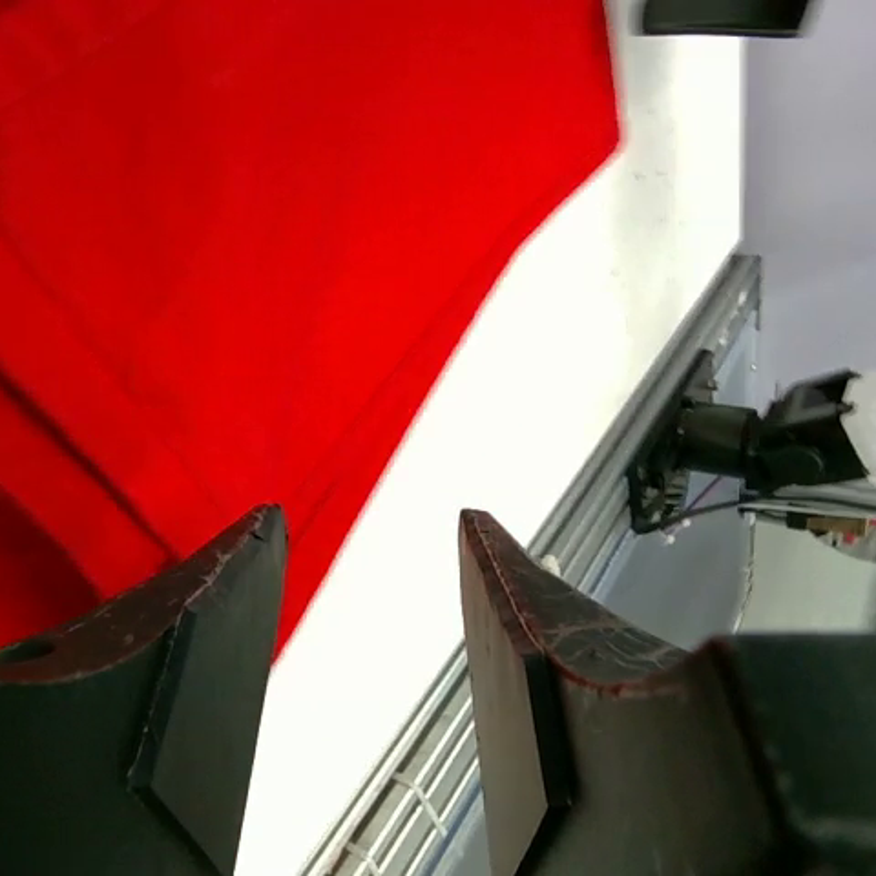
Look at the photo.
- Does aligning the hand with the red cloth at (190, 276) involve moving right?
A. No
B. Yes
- A
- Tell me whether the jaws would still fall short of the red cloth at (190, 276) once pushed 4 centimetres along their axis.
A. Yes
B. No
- A
